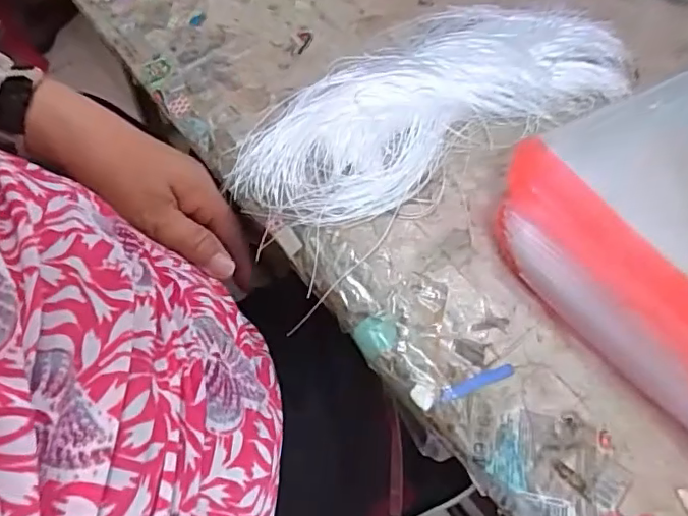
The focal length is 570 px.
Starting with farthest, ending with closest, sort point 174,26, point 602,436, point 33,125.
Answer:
point 174,26 > point 33,125 > point 602,436

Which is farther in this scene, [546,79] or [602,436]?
[546,79]

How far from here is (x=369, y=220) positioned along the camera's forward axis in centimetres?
32.4

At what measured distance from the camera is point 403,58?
0.400m

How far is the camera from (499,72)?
394 mm

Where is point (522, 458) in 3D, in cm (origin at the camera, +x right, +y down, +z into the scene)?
(7.6, 8.5, 24.7)

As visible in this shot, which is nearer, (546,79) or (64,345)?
(64,345)

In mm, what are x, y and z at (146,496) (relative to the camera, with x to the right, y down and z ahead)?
(-67, 81, 194)

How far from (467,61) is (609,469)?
27.1cm

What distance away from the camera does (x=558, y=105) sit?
38.8 cm

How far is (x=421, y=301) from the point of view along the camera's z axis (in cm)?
29.2

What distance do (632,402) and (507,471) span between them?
0.227 feet

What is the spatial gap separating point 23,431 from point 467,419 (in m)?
0.179

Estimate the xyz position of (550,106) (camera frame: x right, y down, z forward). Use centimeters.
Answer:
(13.8, -10.2, 38.7)

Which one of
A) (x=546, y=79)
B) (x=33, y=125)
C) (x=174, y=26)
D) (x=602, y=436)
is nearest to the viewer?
(x=602, y=436)

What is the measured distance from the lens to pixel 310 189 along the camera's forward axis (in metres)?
0.331

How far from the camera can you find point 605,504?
0.784 feet

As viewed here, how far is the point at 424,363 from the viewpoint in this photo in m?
0.274

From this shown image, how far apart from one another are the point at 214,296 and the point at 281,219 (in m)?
0.061

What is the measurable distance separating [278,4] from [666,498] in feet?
1.352

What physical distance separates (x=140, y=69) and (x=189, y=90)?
0.158 feet

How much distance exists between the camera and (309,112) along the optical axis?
370 mm

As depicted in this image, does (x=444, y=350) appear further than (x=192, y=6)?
No
